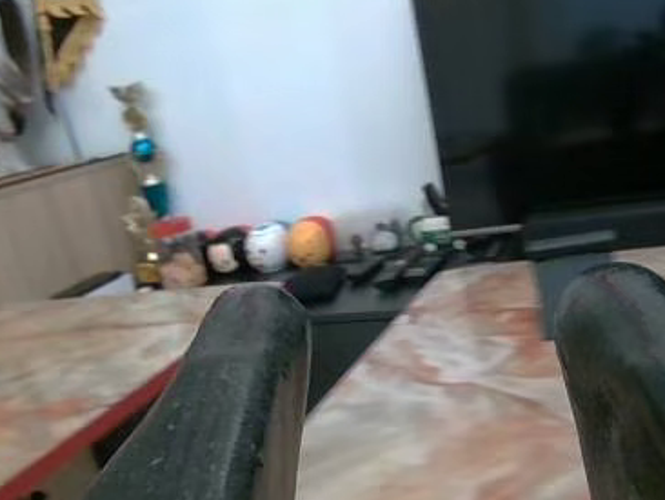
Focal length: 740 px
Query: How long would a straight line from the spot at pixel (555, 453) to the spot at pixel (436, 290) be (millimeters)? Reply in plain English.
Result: The segment joining the spot at pixel (555, 453) and the spot at pixel (436, 290) has a length of 394 mm.
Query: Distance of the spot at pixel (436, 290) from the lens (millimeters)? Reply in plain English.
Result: The range from the camera to the spot at pixel (436, 290) is 806 mm.
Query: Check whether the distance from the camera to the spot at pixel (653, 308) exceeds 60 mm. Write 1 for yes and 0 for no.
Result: 1
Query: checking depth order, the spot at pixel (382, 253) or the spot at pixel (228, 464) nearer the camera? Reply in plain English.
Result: Weighing the spot at pixel (382, 253) against the spot at pixel (228, 464) for camera distance, the nearer is the spot at pixel (228, 464).
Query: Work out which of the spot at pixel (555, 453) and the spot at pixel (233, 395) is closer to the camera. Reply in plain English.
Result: The spot at pixel (555, 453) and the spot at pixel (233, 395) differ in depth, and the closer of them is the spot at pixel (233, 395).
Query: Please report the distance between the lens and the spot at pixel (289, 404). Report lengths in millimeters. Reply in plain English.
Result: The spot at pixel (289, 404) lies at roughly 83 mm from the camera.
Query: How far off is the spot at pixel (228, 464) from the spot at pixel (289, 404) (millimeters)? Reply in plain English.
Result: In the real scene, the spot at pixel (289, 404) and the spot at pixel (228, 464) are separated by 21 mm, point to point.
